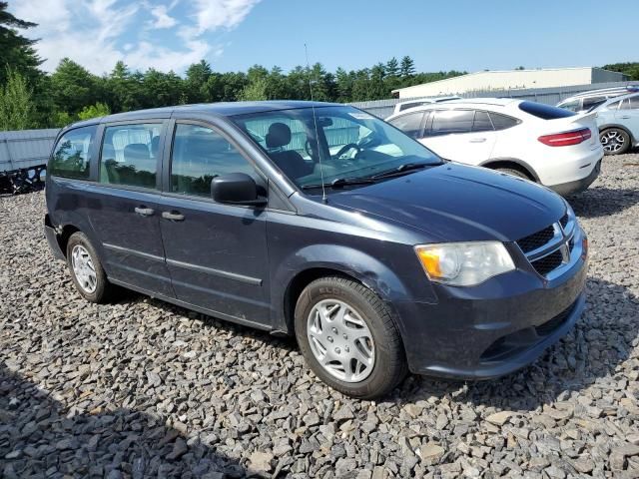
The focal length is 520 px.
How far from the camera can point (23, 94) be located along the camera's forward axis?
31016 millimetres

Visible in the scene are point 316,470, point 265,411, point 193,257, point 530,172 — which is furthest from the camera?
point 530,172

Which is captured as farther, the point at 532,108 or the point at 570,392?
the point at 532,108

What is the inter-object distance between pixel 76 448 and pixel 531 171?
6.18 meters

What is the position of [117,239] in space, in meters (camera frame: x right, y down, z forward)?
(-1.76, 0.00, 4.49)

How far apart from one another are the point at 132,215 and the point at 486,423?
3036mm

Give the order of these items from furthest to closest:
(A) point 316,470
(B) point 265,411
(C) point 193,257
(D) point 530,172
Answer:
(D) point 530,172 > (C) point 193,257 > (B) point 265,411 > (A) point 316,470

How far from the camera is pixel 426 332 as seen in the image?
273 centimetres

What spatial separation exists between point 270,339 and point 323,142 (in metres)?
1.57

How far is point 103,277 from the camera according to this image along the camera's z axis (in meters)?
4.89

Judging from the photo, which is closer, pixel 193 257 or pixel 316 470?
pixel 316 470

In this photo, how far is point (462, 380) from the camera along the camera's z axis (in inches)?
116

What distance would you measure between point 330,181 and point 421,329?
114 centimetres

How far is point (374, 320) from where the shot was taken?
2844mm

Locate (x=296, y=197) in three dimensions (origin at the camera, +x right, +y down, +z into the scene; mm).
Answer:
(-144, -260, 3162)

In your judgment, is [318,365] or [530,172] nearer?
[318,365]

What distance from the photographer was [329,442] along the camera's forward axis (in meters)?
2.80

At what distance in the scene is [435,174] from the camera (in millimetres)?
3619

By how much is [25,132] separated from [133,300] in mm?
17649

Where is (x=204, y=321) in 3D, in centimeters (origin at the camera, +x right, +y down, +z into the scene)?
(-100, 71, 448)

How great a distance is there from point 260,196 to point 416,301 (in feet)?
3.99

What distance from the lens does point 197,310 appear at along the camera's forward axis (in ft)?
13.0

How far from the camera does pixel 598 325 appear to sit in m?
3.76
